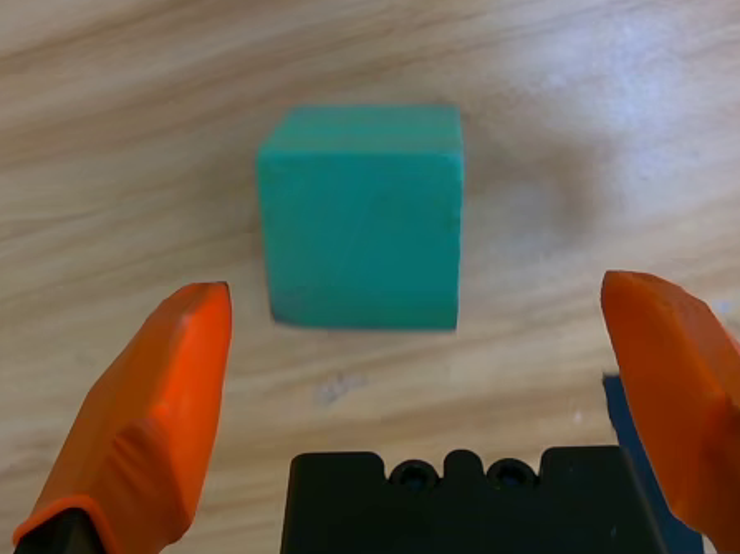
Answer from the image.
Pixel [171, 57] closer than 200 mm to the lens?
yes
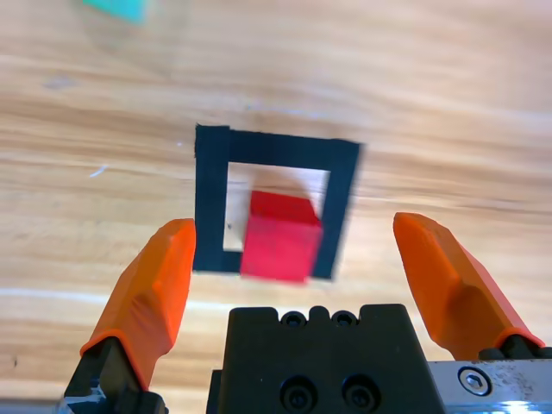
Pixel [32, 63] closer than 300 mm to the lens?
yes
